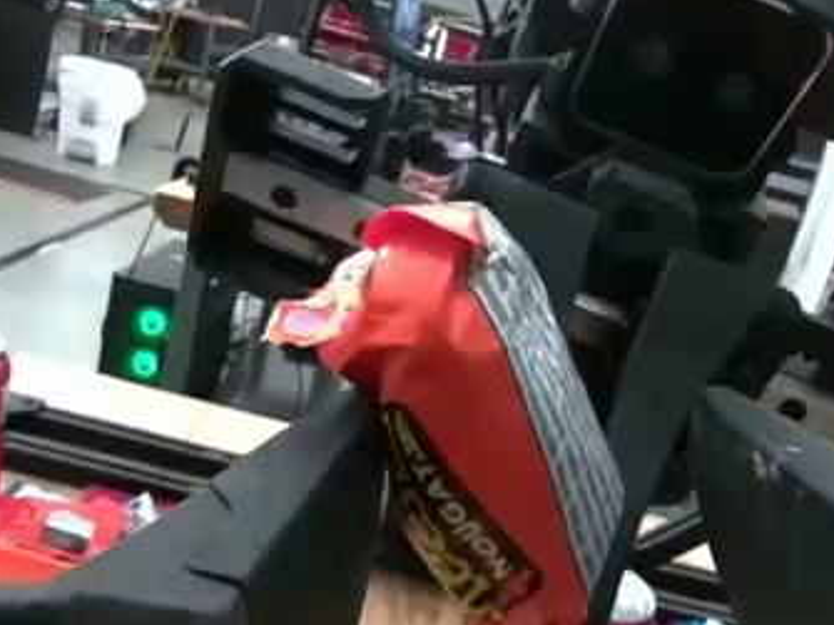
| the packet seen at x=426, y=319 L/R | left |
